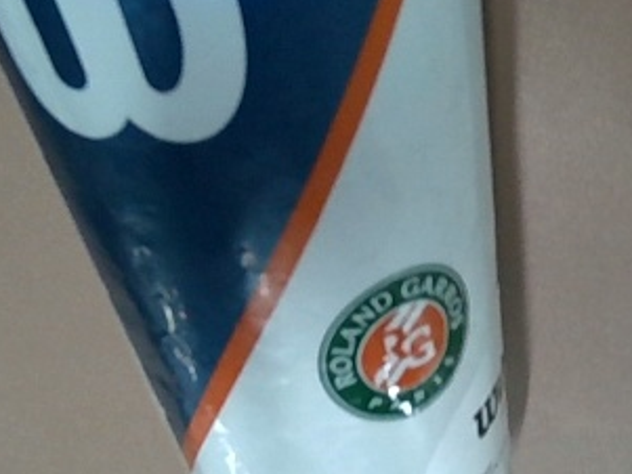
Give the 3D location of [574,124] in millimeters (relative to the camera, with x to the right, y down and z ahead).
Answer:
(56, -25, 173)

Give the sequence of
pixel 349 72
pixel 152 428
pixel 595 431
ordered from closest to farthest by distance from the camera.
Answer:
pixel 349 72, pixel 595 431, pixel 152 428

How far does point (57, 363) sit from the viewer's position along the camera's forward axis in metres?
0.244

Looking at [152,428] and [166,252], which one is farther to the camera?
[152,428]

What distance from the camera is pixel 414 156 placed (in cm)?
11.5

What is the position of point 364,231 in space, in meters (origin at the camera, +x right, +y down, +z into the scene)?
(0.007, -0.001, 0.117)

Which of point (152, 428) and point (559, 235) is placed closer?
point (559, 235)

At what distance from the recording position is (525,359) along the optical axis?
0.707ft

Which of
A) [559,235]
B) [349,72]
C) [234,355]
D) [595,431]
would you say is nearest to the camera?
[349,72]

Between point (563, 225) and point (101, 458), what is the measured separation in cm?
16.6

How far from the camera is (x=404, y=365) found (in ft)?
0.434

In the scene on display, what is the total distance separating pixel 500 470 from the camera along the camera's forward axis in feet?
0.559

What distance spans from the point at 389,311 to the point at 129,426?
154mm

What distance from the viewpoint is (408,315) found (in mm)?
128

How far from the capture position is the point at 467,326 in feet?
0.452

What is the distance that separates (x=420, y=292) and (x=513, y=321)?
3.54 inches

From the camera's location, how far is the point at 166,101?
0.104 m

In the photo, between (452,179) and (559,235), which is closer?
(452,179)

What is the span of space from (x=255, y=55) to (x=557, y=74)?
0.089 metres

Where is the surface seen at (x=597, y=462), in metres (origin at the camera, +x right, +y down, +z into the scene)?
(0.085, 0.069, 0.235)

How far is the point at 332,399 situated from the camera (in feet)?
0.435

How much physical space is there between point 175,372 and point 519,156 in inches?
3.52

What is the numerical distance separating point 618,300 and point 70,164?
13.8 centimetres
